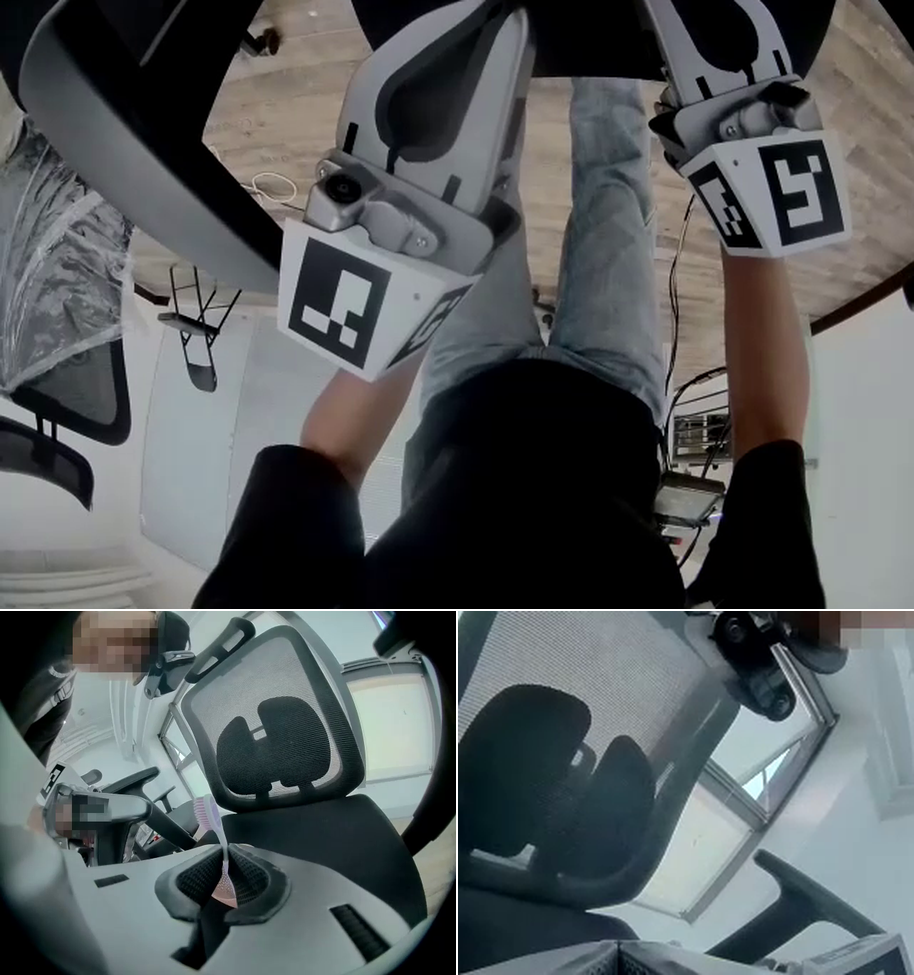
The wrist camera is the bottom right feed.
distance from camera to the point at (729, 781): 1445mm
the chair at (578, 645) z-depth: 319mm
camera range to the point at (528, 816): 307mm
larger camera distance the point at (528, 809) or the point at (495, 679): The point at (528, 809)
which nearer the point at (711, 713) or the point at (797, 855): The point at (711, 713)
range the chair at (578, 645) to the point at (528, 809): 238mm
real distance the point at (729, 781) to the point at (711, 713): 916mm
